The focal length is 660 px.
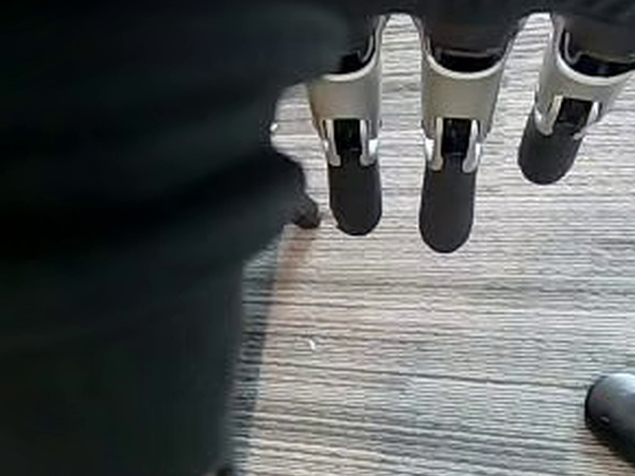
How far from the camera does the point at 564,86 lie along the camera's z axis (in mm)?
131

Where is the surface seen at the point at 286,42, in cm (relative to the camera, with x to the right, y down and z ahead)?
(-0.2, -1.6, 5.4)

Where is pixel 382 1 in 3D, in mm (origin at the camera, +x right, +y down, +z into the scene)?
(7, -25, 71)

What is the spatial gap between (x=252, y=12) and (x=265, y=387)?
0.615 m

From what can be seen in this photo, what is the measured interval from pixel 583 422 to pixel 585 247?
148mm

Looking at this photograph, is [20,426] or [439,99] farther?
[439,99]

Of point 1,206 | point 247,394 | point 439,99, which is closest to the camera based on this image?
point 1,206

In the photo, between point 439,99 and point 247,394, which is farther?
point 247,394

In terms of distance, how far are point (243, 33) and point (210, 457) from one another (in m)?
0.039

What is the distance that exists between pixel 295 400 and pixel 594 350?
27.7 centimetres

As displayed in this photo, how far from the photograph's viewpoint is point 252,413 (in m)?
0.640

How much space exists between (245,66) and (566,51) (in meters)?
0.086

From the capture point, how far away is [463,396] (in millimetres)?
560

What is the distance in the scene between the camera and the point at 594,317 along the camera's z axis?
0.530 metres

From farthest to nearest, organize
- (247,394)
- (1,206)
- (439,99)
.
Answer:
(247,394), (439,99), (1,206)

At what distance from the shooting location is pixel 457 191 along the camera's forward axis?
16.5 centimetres

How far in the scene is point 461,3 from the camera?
72 mm

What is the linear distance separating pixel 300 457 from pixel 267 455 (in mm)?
34

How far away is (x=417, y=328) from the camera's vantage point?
1.943 ft

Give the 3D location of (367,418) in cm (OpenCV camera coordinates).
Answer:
(4.6, 16.3, 59.1)

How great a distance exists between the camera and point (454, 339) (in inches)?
22.66

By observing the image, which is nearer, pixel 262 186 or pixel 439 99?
pixel 262 186

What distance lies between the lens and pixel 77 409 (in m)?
0.055
